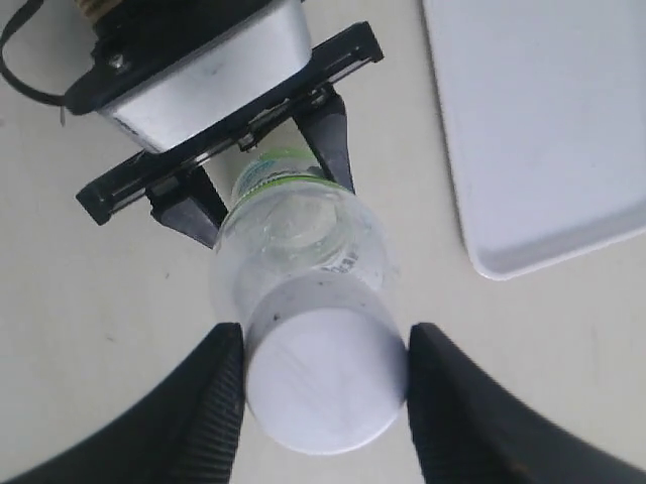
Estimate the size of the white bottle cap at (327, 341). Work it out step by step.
Physical span: about 3.9 cm
Edge pixels: (327, 272), (327, 454)
Span in pixels = 454 - 272 = 182 px
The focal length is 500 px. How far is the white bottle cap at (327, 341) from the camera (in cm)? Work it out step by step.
Depth = focal length * physical span / span in pixels = 500 * 3.9 / 182 = 10.7 cm
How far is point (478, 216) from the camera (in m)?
0.385
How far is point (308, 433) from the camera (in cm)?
7.3
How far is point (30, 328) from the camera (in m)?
0.308
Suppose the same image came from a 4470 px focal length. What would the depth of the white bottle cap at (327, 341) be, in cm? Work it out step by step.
Depth = focal length * physical span / span in pixels = 4470 * 3.9 / 182 = 95.8 cm
